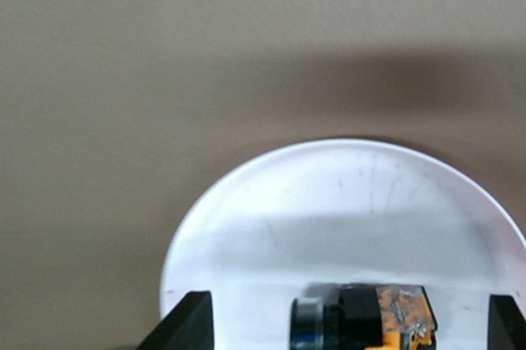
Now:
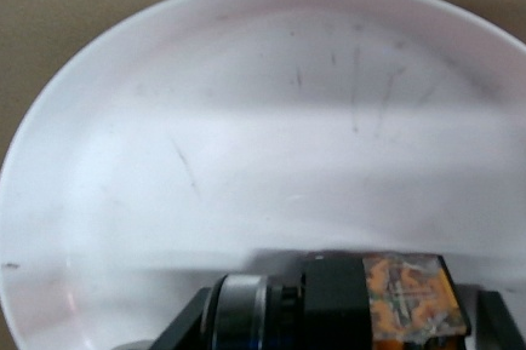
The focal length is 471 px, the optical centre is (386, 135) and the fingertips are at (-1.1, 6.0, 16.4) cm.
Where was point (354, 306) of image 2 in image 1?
[372, 315]
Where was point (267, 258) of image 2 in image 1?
[317, 288]
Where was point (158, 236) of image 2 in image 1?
[251, 274]
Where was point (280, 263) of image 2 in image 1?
[325, 291]
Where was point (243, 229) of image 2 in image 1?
[303, 269]
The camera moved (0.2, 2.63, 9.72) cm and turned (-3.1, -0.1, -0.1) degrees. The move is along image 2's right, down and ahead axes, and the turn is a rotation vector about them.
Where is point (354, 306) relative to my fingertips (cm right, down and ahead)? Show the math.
Same point in image 1: (372, 315)
Lens distortion: small
Corrected for the turn = (372, 315) rotated by (3.1, 0.1, 0.1) degrees = (373, 286)
Shift in y = 286 - 306 = -20 px
Pixels from centre = 286 - 135 = 151 px
Depth = (focal length * move down - pixels from centre * move ahead) / shift = (471 * 2.63 - 151 * 9.72) / (-20) = (1238.73 - 1467.72) / (-20) = -228.99 / (-20) = 11.4 cm
Right of the camera = (x - centre x) * depth / focal length = (354 - 386) * 11.4 / 471 = -0.8 cm
Down from the camera = (y - centre y) * depth / focal length = (306 - 135) * 11.4 / 471 = 4.1 cm
From the fingertips = (right, down, depth) - fingertips = (-0.8, 4.1, 11.4) - (-1.1, 6.0, 16.4) = (0.3, -1.9, -5.0) cm
Is that point where the fingertips would close? no
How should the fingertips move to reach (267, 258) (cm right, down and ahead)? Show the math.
Same point in image 1: (317, 288)
Lens distortion: small
Corrected for the turn = (317, 288) rotated by (3.1, 0.1, 0.1) degrees = (319, 260)
Shift in x = 319 - 267 = 52 px
Pixels from centre = 319 - 386 = -67 px
Depth = (focal length * move right - pixels from centre * move ahead) / shift = (471 * 0.2 - (-67) * 9.72) / 52 = (94.2 - (-651.24)) / 52 = 745.44 / 52 = 14.3 cm
Right of the camera = (x - centre x) * depth / focal length = (267 - 386) * 14.3 / 471 = -3.6 cm
Down from the camera = (y - centre y) * depth / focal length = (258 - 135) * 14.3 / 471 = 3.7 cm
From the fingertips = (right, down, depth) - fingertips = (-3.6, 3.7, 14.3) - (-1.1, 6.0, 16.4) = (-2.5, -2.3, -2.1) cm
Is that point where the fingertips would close? no
